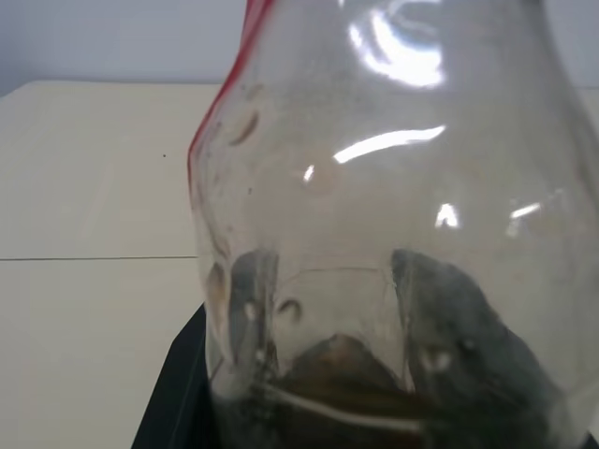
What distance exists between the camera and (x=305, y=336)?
0.11m

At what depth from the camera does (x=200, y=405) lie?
2.38 inches

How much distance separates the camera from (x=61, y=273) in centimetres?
20.3

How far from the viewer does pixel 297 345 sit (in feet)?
0.29

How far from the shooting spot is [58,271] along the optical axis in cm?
20.4
